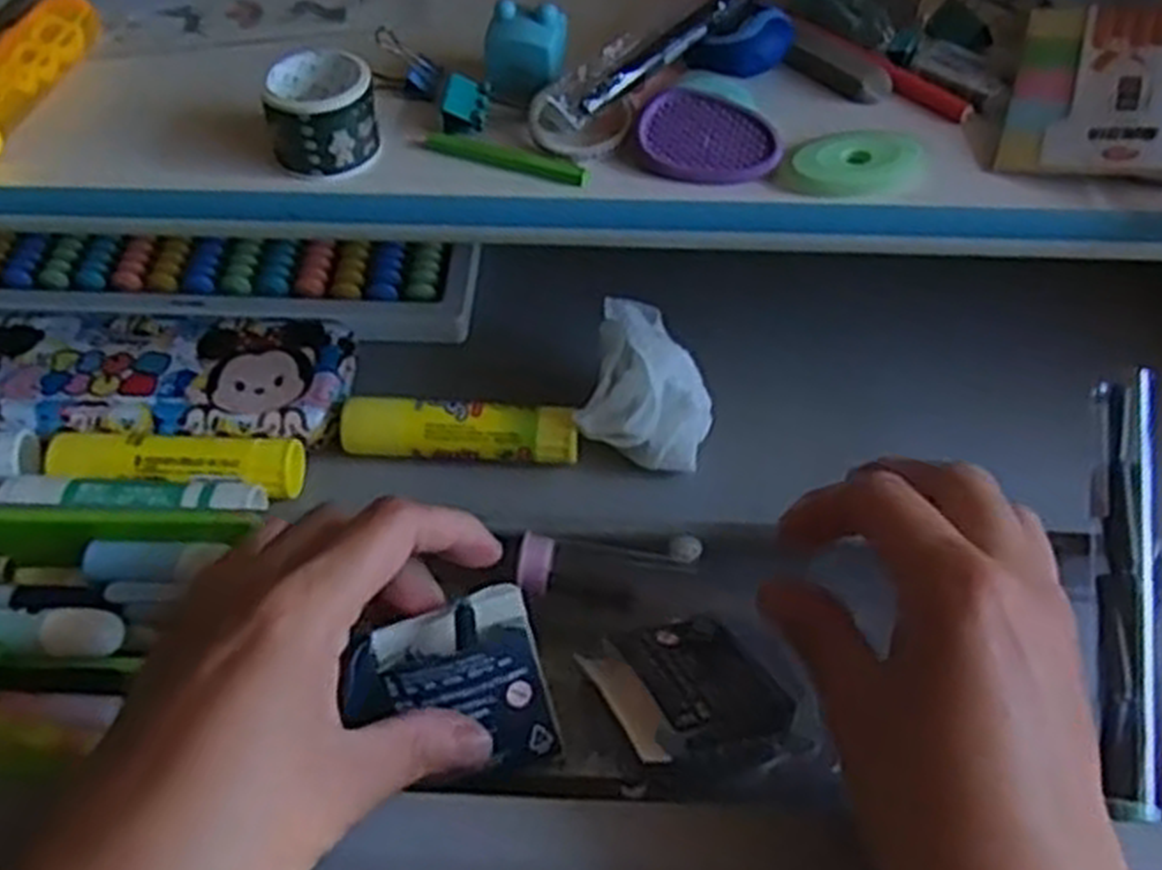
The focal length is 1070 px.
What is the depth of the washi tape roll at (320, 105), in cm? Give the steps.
Edge pixels: (320, 48), (320, 178)
Actual span ≈ 4.5 cm
Span in the image = 178 - 48 = 130 px
Distance from the camera = focal length · actual span / span in the image = 1070 · 4.5 / 130 = 37.0 cm
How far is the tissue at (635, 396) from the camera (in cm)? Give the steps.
Edge pixels: (657, 309), (619, 454)
Actual span ≈ 5.9 cm
Span in the image = √((657 - 619)² + (454 - 309)²) = 150 px
Distance from the camera = focal length · actual span / span in the image = 1070 · 5.9 / 150 = 42.1 cm
